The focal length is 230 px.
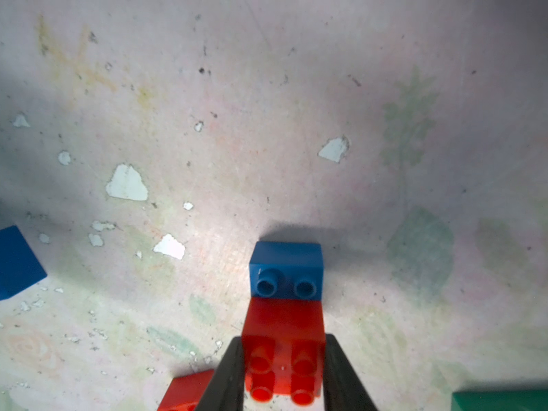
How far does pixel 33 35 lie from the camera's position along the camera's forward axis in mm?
103

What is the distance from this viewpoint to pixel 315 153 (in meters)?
0.104

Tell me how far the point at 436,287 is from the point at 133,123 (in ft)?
0.542

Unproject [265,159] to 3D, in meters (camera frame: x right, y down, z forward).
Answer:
(-0.004, -0.020, 0.107)

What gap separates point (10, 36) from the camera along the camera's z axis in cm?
10.4

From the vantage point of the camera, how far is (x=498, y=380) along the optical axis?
0.416 ft

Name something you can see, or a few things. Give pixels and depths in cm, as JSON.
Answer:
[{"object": "red brick", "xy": [284, 327], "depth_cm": 8.7}, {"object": "blue brick", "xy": [285, 270], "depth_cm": 9.7}]

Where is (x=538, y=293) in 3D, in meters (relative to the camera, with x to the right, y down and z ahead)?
(0.130, 0.040, 0.111)

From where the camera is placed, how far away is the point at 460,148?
97mm

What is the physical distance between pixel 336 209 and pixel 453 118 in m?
0.058

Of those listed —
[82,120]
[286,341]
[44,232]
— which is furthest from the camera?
[44,232]

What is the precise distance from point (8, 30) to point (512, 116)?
0.705 ft

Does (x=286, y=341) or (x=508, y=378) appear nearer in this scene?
(x=286, y=341)

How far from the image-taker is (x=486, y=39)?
86mm

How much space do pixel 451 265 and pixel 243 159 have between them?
11.1 centimetres

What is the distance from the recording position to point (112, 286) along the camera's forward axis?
0.449ft

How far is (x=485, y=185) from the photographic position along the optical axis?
100mm

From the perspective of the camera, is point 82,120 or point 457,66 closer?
point 457,66
